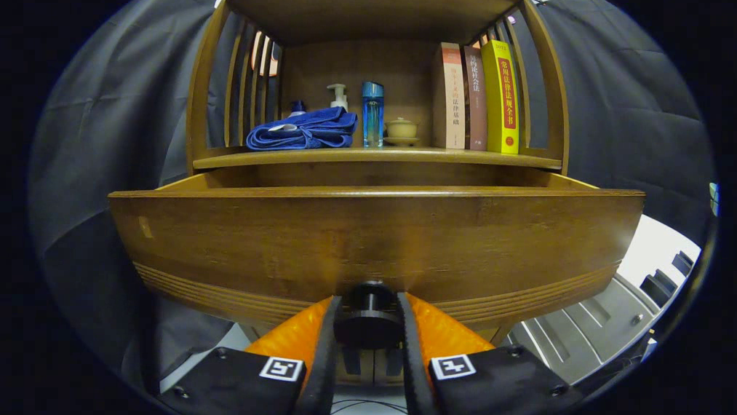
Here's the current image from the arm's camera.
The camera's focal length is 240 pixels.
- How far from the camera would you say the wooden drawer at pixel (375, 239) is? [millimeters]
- About 141 mm.
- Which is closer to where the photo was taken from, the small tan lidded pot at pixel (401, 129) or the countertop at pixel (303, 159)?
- The countertop.
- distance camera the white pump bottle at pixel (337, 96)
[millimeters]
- About 539 mm.
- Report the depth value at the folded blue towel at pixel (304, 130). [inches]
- About 13.9 in.
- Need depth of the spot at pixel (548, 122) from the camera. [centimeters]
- About 26.4 cm.
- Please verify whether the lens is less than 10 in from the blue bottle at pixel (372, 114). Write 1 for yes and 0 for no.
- 0
